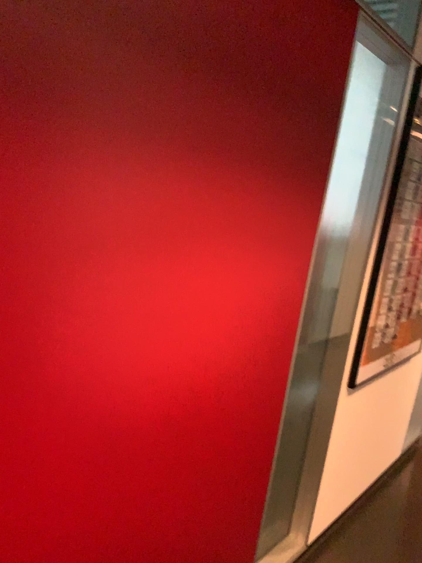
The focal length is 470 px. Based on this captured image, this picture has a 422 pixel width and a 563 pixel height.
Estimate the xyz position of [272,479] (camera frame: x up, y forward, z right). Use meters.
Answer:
(-0.93, 2.13, 0.28)

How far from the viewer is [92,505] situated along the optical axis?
1.02m

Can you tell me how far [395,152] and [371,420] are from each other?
4.68 ft

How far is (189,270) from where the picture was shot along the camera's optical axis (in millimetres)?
1079

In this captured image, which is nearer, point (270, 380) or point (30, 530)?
point (30, 530)

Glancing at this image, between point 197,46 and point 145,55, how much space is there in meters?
0.14

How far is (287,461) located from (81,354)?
153 cm

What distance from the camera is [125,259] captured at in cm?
93

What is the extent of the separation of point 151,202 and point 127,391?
412 millimetres

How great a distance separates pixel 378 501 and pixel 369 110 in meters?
2.13

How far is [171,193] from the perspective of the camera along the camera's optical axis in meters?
0.98

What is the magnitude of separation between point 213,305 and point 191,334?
9 cm

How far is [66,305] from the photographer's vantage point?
845mm

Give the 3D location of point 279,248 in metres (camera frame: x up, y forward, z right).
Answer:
(0.08, 1.36, 0.20)

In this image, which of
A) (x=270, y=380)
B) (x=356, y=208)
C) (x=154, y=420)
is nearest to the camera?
(x=154, y=420)

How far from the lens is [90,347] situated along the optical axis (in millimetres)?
911

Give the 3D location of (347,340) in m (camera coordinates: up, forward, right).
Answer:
(-0.27, 1.95, 0.57)

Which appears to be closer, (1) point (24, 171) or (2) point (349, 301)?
(1) point (24, 171)

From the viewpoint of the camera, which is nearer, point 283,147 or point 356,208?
point 283,147

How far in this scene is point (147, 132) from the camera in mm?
891

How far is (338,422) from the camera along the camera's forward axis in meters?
2.11

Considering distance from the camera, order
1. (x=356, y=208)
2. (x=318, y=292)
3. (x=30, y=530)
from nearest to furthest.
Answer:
(x=30, y=530) → (x=356, y=208) → (x=318, y=292)

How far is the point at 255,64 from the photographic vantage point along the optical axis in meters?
1.08
